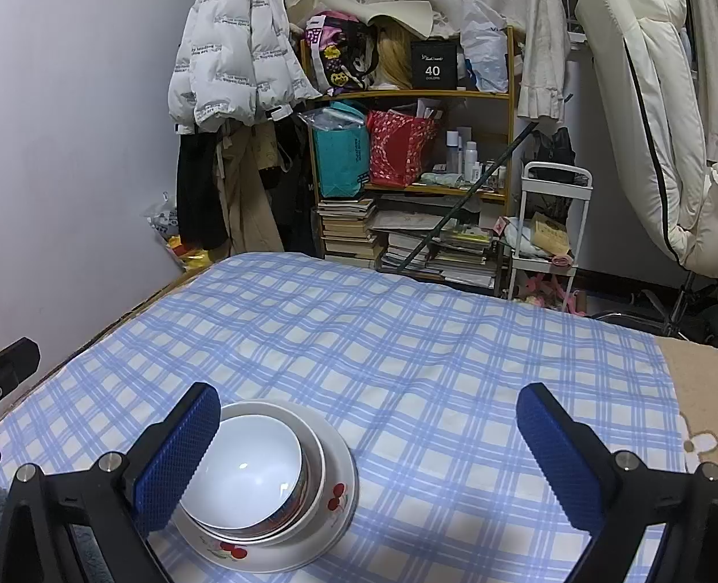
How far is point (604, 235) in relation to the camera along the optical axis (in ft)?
3.779

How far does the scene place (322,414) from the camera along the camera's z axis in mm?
382

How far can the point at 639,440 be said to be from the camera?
27.7 cm

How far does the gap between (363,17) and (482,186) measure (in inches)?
27.16

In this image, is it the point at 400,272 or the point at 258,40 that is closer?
the point at 258,40

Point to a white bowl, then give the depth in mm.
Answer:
(248,471), 248 mm

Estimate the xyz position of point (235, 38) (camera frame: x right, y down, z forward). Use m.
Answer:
(-0.368, -0.738, 0.793)

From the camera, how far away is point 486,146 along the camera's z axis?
113.7 centimetres

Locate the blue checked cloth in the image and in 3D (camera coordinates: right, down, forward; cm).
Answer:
(427,362), at (8.7, 9.2, 44.4)

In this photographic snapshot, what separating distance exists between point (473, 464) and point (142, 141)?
4.795 feet

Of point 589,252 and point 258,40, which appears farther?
point 589,252

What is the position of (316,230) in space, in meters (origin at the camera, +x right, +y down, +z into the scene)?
(-0.165, -0.235, 1.348)

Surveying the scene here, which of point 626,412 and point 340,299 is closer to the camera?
point 626,412

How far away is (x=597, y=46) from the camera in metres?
0.605

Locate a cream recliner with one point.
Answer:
[685,133]

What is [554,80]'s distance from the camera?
2.438ft

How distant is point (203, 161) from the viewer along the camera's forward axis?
1093 mm

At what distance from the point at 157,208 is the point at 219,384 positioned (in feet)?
3.589

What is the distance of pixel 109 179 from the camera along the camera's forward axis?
103.3 centimetres

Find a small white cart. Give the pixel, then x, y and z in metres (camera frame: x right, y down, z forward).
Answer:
(547, 225), at (0.546, -0.190, 0.908)

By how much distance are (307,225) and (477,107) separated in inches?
31.65

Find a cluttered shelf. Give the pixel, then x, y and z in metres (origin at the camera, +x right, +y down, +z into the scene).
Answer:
[415,162], at (0.185, -0.424, 1.097)
